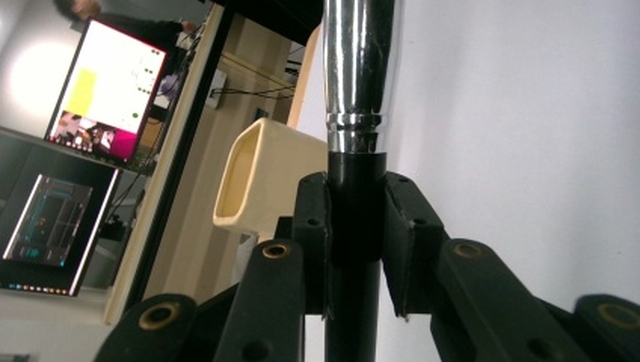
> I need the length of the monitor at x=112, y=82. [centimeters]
58.8 centimetres.
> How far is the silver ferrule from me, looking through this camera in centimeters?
7.3 centimetres.
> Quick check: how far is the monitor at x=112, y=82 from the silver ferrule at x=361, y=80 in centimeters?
181.5 centimetres.
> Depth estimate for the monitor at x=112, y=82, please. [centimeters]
152.9 centimetres.
